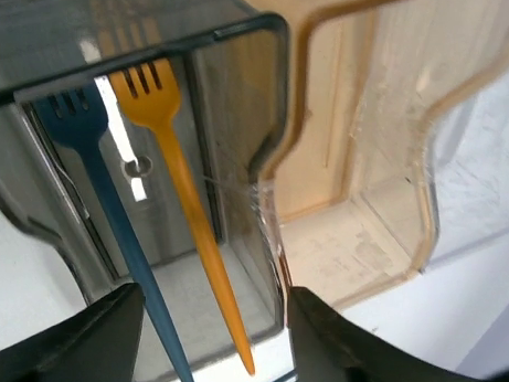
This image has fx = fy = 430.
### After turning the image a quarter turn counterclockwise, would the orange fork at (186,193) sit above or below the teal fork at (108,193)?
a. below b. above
b. above

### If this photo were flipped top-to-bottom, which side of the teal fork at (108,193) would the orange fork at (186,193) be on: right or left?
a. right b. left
a. right

